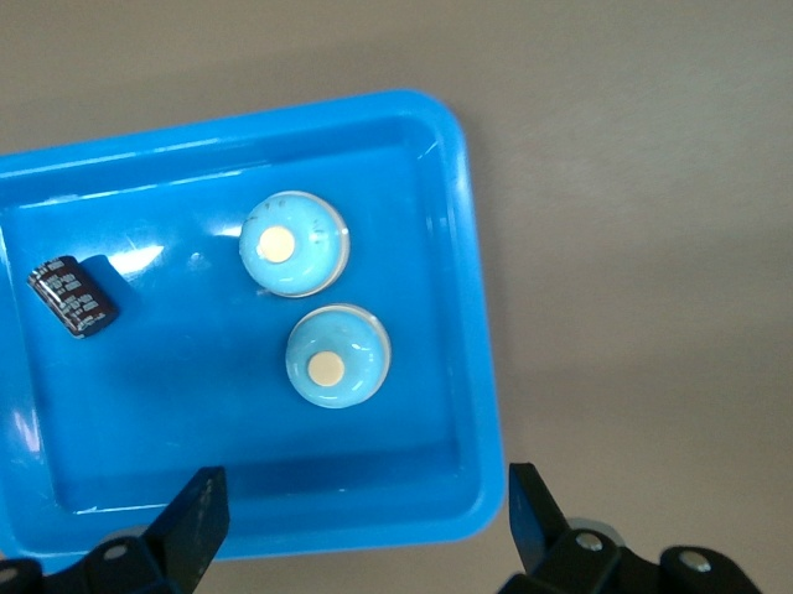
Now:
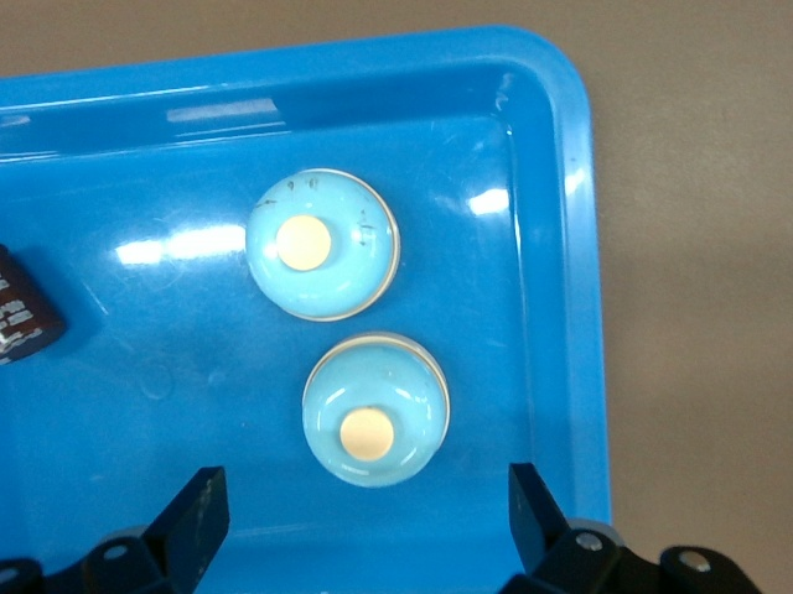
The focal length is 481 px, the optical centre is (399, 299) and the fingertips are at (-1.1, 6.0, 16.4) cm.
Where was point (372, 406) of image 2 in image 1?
[328, 351]
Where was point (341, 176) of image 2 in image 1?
[302, 196]
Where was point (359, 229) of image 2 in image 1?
[314, 233]
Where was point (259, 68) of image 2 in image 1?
[242, 126]
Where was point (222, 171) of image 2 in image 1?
[220, 196]
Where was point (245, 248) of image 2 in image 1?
[240, 249]
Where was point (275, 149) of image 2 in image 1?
[257, 178]
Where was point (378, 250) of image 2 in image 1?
[330, 246]
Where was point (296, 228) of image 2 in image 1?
[271, 235]
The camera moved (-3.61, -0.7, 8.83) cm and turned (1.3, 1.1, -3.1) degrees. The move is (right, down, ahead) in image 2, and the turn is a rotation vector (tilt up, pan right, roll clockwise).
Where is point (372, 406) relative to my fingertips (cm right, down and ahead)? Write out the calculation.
Same point in image 1: (328, 351)
Lens distortion: small
Corrected for the turn = (328, 351) rotated by (-1.3, -1.1, 3.1) degrees = (315, 358)
Disparity in x = 315 - 372 = -57 px
Pixels from centre = 315 - 399 = -84 px
Depth = (focal length * move right - pixels from centre * move ahead) / disparity = (481 * (-3.61) - (-84) * 8.83) / (-57) = (-1736.41 - (-741.72)) / (-57) = -994.69 / (-57) = 17.5 cm
Right of the camera = (x - centre x) * depth / focal length = (372 - 399) * 17.5 / 481 = -1.0 cm
Down from the camera = (y - centre y) * depth / focal length = (406 - 299) * 17.5 / 481 = 3.9 cm
From the fingertips = (right, down, depth) - fingertips = (-1.0, 3.9, 17.5) - (-1.1, 6.0, 16.4) = (0.1, -2.1, 1.1) cm
Between the fingers? no
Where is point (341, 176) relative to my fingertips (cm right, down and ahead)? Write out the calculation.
Same point in image 1: (302, 196)
Lens distortion: small
Corrected for the turn = (302, 196) rotated by (-1.3, -1.1, 3.1) degrees = (298, 202)
Disparity in x = 298 - 341 = -43 px
Pixels from centre = 298 - 399 = -101 px
Depth = (focal length * move right - pixels from centre * move ahead) / disparity = (481 * (-3.61) - (-101) * 8.83) / (-43) = (-1736.41 - (-891.83)) / (-43) = -844.58 / (-43) = 19.6 cm
Right of the camera = (x - centre x) * depth / focal length = (341 - 399) * 19.6 / 481 = -2.4 cm
Down from the camera = (y - centre y) * depth / focal length = (176 - 299) * 19.6 / 481 = -5.0 cm
From the fingertips = (right, down, depth) - fingertips = (-2.4, -5.0, 19.6) - (-1.1, 6.0, 16.4) = (-1.3, -11.0, 3.2) cm
Between the fingers? no
